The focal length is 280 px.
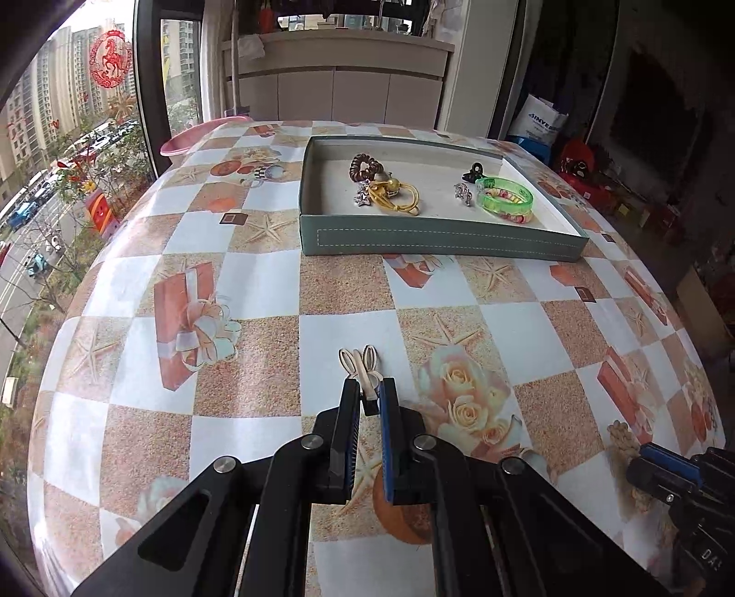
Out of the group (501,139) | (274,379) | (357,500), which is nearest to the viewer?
(357,500)

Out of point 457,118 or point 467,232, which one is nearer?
point 467,232

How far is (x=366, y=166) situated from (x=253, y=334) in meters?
0.26

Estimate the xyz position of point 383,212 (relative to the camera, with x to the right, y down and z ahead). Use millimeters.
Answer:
(12, -95, 255)

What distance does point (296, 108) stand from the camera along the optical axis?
117.2cm

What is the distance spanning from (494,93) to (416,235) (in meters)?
1.52

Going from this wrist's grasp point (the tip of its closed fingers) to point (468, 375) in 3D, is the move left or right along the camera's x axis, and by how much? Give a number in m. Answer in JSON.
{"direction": "right", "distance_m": 0.059}

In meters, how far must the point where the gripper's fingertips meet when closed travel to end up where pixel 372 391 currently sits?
0.01

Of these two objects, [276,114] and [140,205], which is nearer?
[140,205]

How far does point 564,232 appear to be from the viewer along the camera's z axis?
266 millimetres

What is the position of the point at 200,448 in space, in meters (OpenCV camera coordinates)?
(-0.088, 0.070, 0.116)

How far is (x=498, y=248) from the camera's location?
228 mm

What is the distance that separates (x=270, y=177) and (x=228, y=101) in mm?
1347

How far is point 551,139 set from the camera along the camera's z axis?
1.24 meters

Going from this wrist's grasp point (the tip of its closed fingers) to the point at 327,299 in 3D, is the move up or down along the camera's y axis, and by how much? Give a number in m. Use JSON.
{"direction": "up", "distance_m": 0.045}

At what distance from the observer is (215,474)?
0.06 meters

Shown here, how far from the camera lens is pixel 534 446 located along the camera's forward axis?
0.13 m

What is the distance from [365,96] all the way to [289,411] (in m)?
1.57

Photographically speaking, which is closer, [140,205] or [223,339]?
[223,339]

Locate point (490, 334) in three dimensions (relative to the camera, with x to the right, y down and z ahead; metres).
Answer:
(0.083, 0.014, 0.183)

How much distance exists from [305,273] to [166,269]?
0.12 m

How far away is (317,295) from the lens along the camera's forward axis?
0.19 metres

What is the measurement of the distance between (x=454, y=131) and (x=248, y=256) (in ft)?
4.96

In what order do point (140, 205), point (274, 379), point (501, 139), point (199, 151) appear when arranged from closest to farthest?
point (274, 379), point (140, 205), point (199, 151), point (501, 139)

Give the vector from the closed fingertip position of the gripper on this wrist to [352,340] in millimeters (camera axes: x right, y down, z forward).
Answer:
(-11, -19, 39)

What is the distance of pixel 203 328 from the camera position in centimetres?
16.0

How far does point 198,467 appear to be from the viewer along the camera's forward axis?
0.11m
